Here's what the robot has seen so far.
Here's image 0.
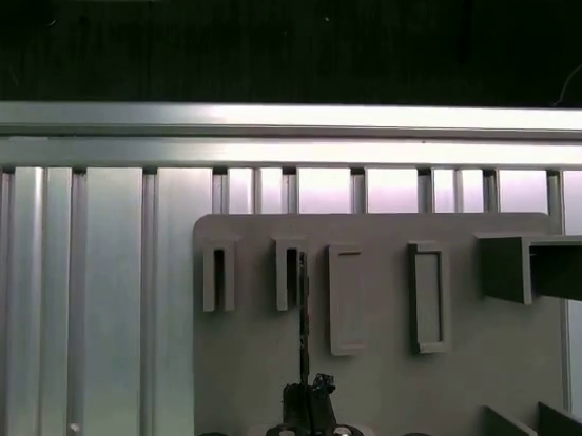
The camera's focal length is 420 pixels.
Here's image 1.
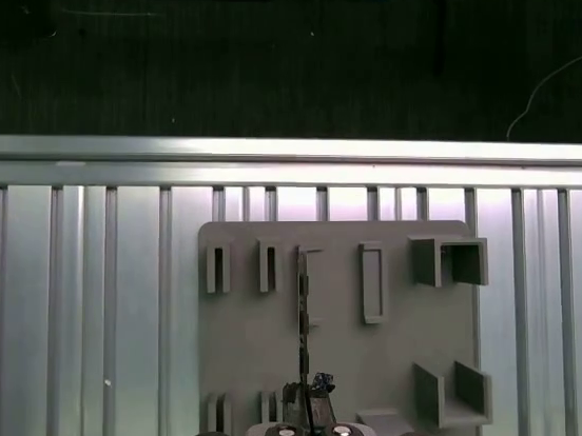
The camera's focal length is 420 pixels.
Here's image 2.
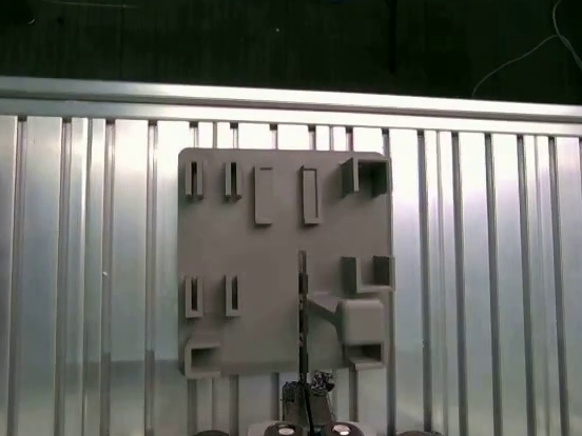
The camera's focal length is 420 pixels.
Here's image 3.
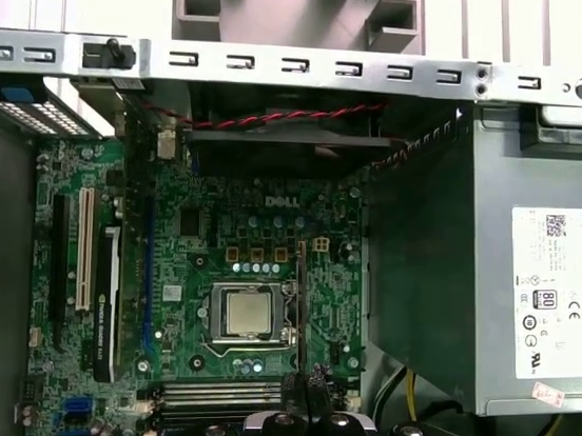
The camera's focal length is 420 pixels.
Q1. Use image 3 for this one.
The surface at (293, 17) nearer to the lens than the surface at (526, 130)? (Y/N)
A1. N

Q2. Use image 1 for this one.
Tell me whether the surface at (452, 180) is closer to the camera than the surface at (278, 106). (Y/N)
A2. Y

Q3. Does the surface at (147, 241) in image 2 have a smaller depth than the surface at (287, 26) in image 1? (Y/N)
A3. Y

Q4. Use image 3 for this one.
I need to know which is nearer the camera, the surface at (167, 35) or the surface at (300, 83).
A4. surface at (300, 83)

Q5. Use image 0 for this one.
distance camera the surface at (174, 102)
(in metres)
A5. 0.236

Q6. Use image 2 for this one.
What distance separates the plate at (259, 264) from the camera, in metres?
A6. 0.403

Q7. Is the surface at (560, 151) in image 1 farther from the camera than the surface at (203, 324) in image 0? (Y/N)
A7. Y

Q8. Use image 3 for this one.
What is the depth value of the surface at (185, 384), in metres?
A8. 0.300

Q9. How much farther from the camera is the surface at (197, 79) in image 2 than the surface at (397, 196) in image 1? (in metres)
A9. 0.871

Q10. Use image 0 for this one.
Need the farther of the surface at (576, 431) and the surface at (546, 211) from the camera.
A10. surface at (546, 211)

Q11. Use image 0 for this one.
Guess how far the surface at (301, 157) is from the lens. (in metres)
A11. 0.241

